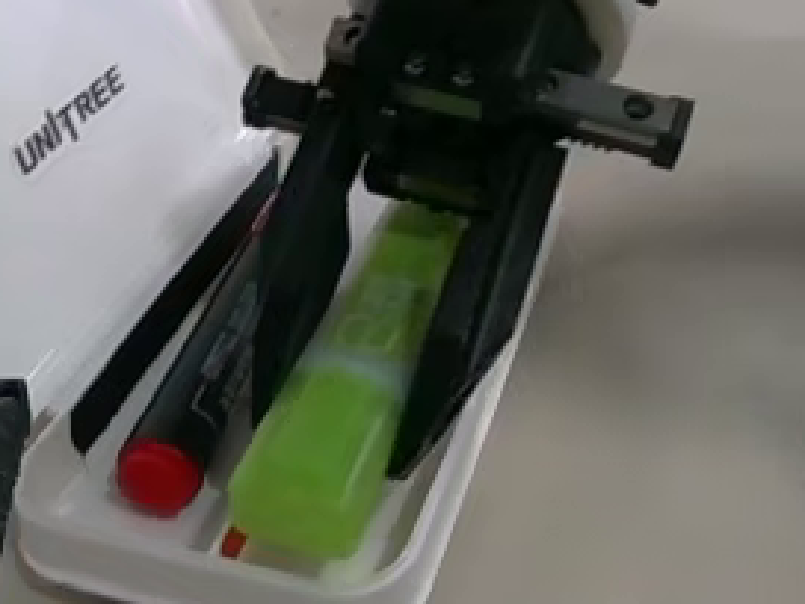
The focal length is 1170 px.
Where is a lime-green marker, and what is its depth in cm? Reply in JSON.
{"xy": [303, 490], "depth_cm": 21.4}
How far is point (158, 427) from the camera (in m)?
0.232
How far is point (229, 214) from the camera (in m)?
0.304
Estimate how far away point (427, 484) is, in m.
0.233
